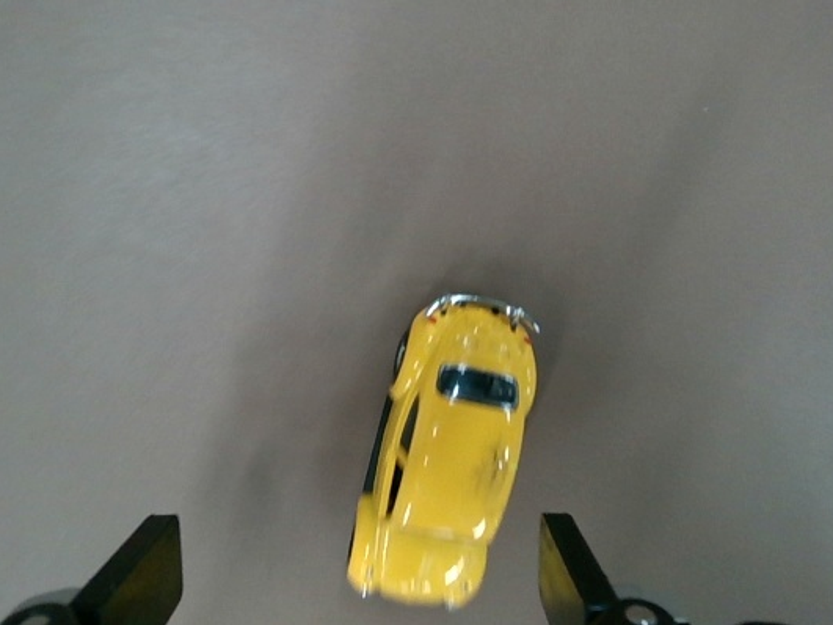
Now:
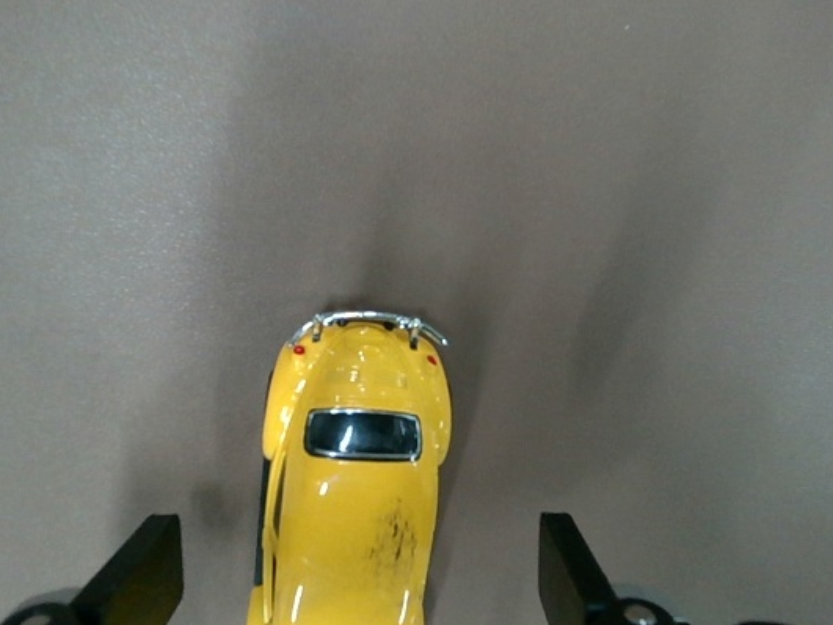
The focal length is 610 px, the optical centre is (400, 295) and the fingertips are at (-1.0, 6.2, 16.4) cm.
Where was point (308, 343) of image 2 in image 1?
[438, 315]
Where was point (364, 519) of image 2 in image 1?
[473, 445]
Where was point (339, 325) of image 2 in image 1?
[460, 306]
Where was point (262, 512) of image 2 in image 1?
[380, 439]
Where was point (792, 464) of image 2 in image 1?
[786, 466]
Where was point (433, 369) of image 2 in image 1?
[526, 348]
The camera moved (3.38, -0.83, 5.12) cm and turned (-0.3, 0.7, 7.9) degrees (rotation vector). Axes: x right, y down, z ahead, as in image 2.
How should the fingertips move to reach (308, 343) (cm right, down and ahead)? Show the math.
In image 1: (438, 315)
Lens distortion: small
Corrected for the turn = (438, 315) rotated by (0.3, -0.7, -7.9) degrees = (433, 307)
Disparity in x = 433 - 308 = 125 px
Pixels from centre = 433 - 400 = 33 px
Depth = (focal length * move right - pixels from centre * move ahead) / disparity = (610 * 3.38 - 33 * 5.12) / 125 = (2061.8 - 168.96) / 125 = 1892.84 / 125 = 15.1 cm
Right of the camera = (x - centre x) * depth / focal length = (308 - 400) * 15.1 / 610 = -2.3 cm
Down from the camera = (y - centre y) * depth / focal length = (343 - 295) * 15.1 / 610 = 1.2 cm
From the fingertips = (right, down, depth) - fingertips = (-2.3, 1.2, 15.1) - (-1.0, 6.2, 16.4) = (-1.3, -5.0, -1.3) cm
Would the fingertips close on that exact spot? no
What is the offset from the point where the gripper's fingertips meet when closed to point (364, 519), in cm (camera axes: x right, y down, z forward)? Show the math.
In image 1: (473, 445)
Lens distortion: small
Corrected for the turn = (473, 445) rotated by (0.3, -0.7, -7.9) degrees = (485, 430)
Disparity in x = 485 - 364 = 121 px
Pixels from centre = 485 - 400 = 85 px
Depth = (focal length * move right - pixels from centre * move ahead) / disparity = (610 * 3.38 - 85 * 5.12) / 121 = (2061.8 - 435.2) / 121 = 1626.6 / 121 = 13.4 cm
Right of the camera = (x - centre x) * depth / focal length = (364 - 400) * 13.4 / 610 = -0.8 cm
Down from the camera = (y - centre y) * depth / focal length = (519 - 295) * 13.4 / 610 = 4.9 cm
From the fingertips = (right, down, depth) - fingertips = (-0.8, 4.9, 13.4) - (-1.0, 6.2, 16.4) = (0.2, -1.3, -3.0) cm
Would the fingertips close on that exact spot? maybe
